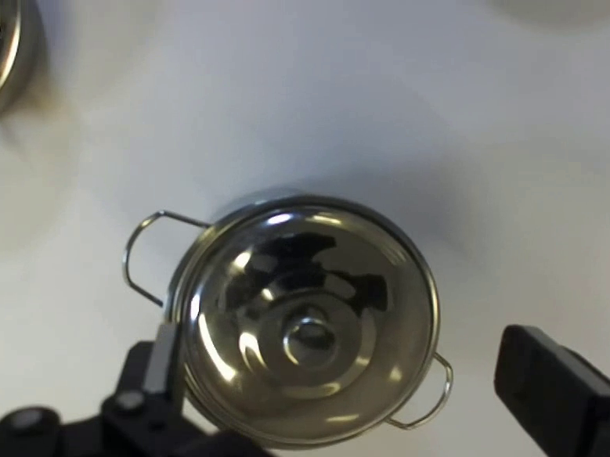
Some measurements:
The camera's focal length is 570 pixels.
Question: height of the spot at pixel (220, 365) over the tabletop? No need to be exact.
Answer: 78 millimeters

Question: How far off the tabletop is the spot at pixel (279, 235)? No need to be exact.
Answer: 75 millimeters

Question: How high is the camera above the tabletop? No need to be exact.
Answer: 260 millimeters

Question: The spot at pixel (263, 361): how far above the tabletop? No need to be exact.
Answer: 79 millimeters

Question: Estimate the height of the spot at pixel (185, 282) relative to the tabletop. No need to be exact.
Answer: 73 millimeters

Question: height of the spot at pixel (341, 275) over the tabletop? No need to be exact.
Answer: 77 millimeters

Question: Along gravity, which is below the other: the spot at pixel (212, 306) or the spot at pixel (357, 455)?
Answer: the spot at pixel (357, 455)

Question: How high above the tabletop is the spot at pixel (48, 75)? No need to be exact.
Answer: 0 millimeters

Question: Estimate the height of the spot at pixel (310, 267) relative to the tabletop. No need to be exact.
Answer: 77 millimeters

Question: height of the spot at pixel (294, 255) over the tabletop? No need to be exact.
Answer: 76 millimeters

